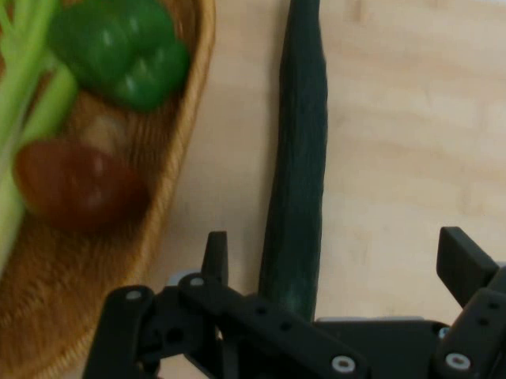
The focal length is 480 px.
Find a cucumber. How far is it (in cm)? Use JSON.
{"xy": [290, 260], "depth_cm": 30.8}
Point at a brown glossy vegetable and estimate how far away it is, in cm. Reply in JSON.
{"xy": [71, 183], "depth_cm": 26.6}
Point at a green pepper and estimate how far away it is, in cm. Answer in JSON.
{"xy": [120, 46], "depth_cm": 30.0}
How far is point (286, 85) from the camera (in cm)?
35.0
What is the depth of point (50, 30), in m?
0.32
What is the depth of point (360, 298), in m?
0.33
